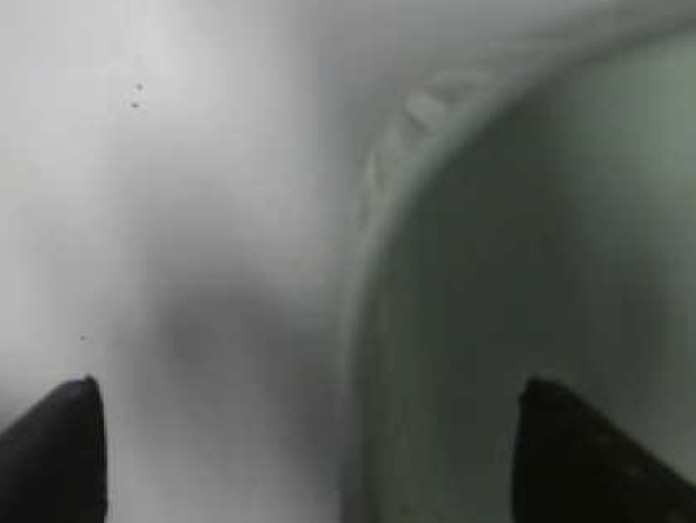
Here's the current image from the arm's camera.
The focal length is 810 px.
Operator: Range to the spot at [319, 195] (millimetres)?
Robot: The camera is 172 millimetres from the spot at [319, 195].
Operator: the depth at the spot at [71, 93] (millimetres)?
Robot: I'd estimate 160 millimetres.
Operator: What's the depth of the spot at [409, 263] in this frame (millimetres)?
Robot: That's 175 millimetres.
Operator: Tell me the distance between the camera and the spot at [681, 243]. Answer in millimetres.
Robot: That's 180 millimetres.
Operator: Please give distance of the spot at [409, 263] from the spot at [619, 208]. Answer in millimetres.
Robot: It's about 45 millimetres.
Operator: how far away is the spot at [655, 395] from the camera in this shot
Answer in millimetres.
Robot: Roughly 189 millimetres from the viewpoint.
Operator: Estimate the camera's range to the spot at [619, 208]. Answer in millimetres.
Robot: 176 millimetres.
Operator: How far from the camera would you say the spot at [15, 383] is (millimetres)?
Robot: It's 177 millimetres away.
